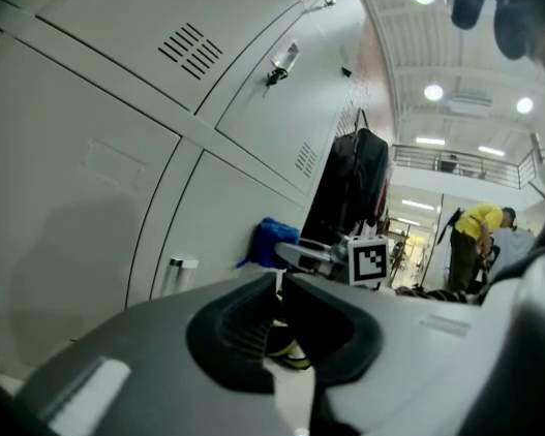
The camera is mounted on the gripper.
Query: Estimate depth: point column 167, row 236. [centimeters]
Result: 18.0
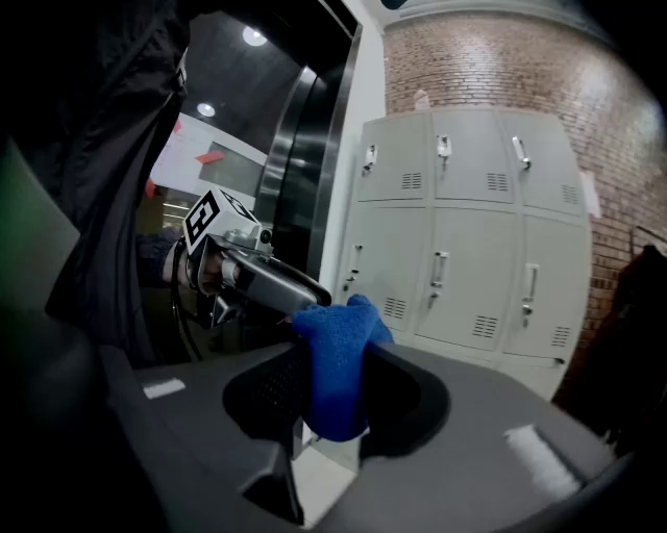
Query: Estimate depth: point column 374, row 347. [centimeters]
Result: 8.0
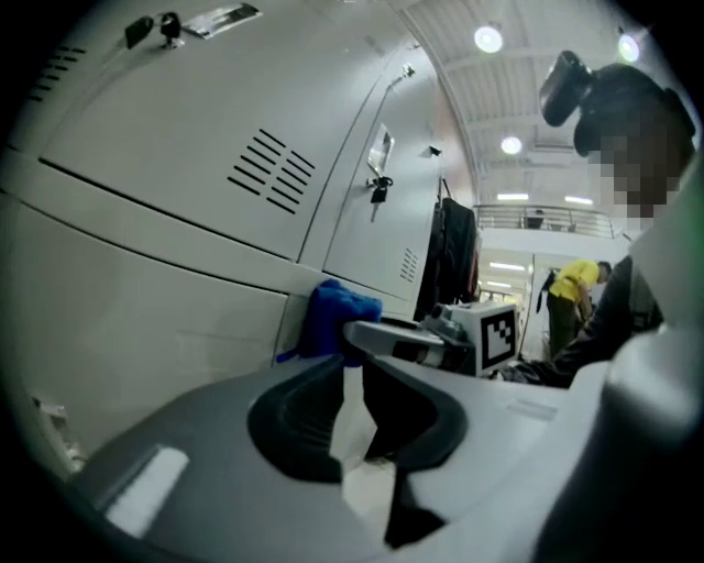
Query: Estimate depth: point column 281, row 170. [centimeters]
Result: 13.2
